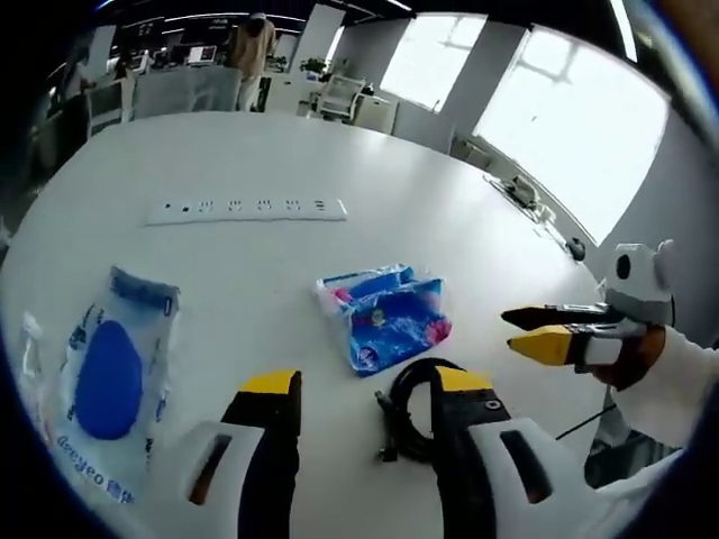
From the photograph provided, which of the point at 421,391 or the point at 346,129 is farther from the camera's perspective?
the point at 346,129

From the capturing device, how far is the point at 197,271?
19.5 centimetres

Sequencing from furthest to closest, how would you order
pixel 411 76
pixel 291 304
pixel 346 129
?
pixel 411 76 → pixel 346 129 → pixel 291 304

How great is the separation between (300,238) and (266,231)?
0.04 m

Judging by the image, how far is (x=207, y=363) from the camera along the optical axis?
0.480 ft

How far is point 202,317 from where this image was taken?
0.17m

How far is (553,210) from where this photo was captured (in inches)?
61.17

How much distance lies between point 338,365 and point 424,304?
0.12m

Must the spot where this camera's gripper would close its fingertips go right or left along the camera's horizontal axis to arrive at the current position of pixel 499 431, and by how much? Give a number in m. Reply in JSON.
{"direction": "right", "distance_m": 0.043}

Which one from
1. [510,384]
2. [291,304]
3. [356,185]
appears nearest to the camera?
[291,304]

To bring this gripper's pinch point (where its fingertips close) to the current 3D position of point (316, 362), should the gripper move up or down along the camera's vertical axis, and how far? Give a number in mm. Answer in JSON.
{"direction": "down", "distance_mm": 31}

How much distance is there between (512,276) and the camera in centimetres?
43.7

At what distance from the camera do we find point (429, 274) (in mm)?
326

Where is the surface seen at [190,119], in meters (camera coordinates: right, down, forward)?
(-0.512, -0.427, 0.445)

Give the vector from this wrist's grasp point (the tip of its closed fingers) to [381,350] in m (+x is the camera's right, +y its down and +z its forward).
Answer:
(0.016, 0.028, 0.087)

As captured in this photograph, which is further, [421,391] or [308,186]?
[308,186]

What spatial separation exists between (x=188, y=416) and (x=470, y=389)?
186 millimetres

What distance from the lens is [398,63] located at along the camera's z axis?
2.81m

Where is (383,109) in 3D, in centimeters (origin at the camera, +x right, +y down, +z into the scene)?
(22.8, -209.6, 267.1)

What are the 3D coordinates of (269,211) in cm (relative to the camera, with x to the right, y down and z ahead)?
(-13.0, -7.3, 29.3)

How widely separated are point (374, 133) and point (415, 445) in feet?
3.13

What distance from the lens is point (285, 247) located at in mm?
263

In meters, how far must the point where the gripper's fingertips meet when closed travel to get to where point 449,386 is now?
0.05

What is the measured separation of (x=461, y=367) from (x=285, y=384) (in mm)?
211

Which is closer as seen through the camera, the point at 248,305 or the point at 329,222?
the point at 248,305

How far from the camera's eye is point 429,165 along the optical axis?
0.76 m

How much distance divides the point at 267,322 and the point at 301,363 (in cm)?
4.7
